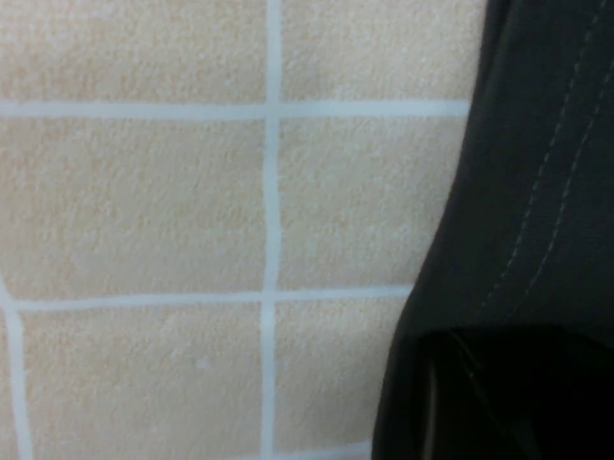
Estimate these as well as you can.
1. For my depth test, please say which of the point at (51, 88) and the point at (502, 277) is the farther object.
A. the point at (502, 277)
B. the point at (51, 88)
A
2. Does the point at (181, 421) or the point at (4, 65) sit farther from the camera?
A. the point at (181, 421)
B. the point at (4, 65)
A
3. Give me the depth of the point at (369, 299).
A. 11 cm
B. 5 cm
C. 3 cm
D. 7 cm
A
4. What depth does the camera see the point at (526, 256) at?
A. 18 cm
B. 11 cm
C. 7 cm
B
